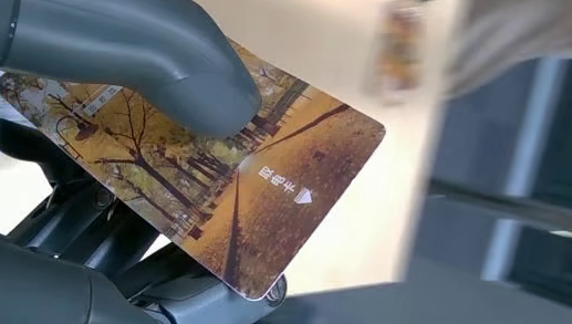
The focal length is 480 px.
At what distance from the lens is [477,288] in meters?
0.97

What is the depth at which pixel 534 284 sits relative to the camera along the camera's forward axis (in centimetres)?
307.0

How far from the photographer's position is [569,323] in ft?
2.72

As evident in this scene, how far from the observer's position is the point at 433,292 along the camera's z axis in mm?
1034

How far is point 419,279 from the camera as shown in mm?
1072

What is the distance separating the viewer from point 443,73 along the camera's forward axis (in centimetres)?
53.7

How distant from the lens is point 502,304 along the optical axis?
921 millimetres
